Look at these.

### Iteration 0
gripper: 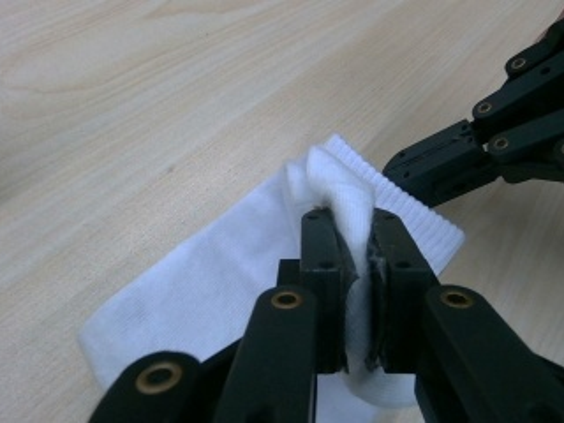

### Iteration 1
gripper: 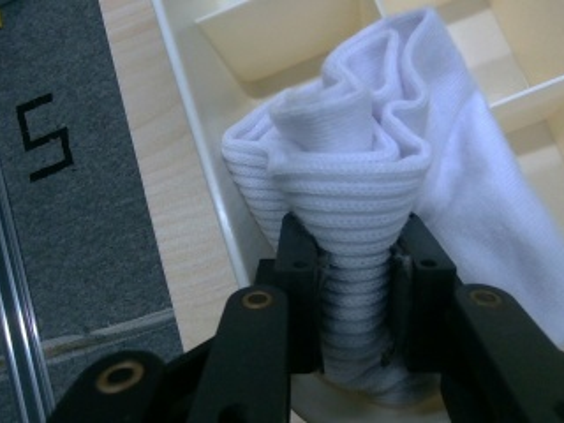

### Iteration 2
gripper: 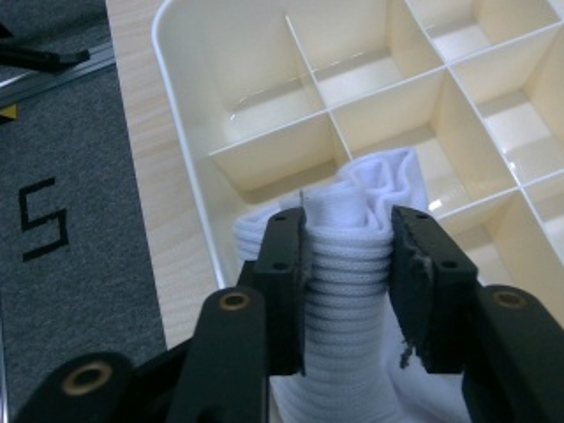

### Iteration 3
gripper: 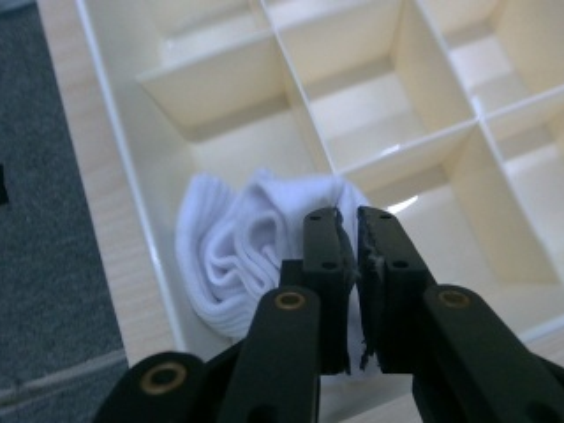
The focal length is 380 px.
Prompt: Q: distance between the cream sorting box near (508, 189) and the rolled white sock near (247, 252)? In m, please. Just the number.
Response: 0.096

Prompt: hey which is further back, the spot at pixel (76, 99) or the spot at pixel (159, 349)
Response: spot at pixel (76, 99)

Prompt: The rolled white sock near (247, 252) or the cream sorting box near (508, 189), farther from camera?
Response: cream sorting box

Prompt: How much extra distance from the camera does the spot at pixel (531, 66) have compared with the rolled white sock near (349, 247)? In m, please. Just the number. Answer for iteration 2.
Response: 0.096

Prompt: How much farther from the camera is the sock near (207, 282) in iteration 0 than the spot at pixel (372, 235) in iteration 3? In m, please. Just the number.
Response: 0.052

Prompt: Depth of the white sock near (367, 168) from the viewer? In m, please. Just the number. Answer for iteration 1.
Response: 0.077

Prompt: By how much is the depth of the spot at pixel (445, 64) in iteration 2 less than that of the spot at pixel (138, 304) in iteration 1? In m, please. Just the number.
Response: 0.713

